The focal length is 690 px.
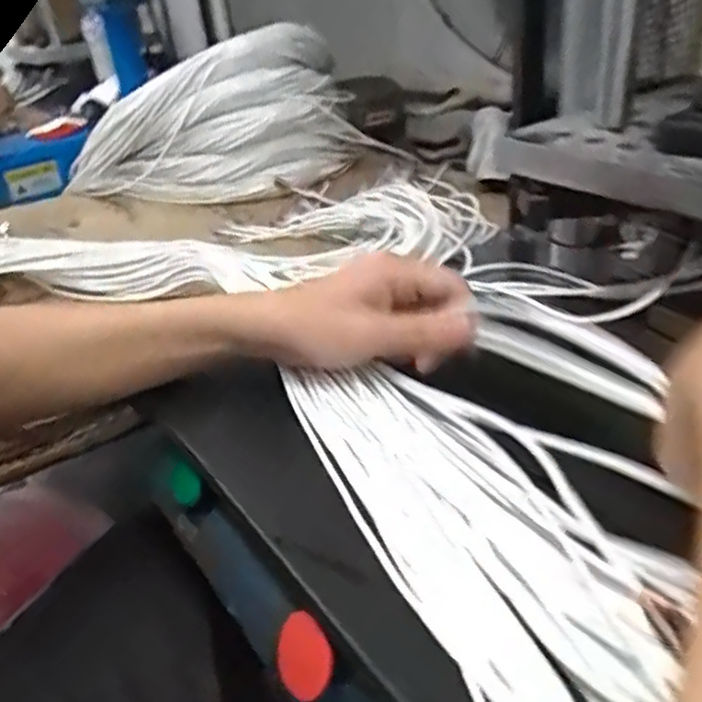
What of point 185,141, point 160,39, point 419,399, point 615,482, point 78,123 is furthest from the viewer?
point 160,39

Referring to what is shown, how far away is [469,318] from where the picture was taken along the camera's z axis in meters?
0.39

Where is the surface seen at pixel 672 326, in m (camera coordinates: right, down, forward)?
(0.208, -0.016, 0.446)

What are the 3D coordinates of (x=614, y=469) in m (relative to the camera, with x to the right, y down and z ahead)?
(0.109, 0.049, 0.284)

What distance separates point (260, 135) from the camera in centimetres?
87.7

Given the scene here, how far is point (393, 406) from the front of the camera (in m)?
0.40

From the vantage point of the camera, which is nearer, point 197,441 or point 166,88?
point 197,441

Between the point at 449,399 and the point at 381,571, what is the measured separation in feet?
0.36

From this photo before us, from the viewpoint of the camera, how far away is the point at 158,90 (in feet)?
2.99

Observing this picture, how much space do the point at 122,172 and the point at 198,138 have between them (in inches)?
7.42

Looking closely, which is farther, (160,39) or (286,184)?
(160,39)

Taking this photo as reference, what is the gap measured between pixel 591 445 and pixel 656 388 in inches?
1.43

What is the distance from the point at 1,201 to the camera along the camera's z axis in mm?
1156

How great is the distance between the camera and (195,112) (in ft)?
2.90

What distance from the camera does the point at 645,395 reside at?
29.8cm

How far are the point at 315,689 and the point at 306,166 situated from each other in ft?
2.53

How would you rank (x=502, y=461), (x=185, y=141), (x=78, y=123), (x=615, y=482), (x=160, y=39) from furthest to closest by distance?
(x=160, y=39), (x=78, y=123), (x=185, y=141), (x=502, y=461), (x=615, y=482)

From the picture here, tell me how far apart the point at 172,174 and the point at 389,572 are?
2.585 feet

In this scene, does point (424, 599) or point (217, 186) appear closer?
point (424, 599)

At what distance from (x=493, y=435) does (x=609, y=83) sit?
0.29 meters

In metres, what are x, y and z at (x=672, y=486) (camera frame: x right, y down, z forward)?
(0.119, 0.050, 0.256)

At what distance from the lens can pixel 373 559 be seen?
31.4cm

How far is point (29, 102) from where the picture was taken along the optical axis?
5.304 feet
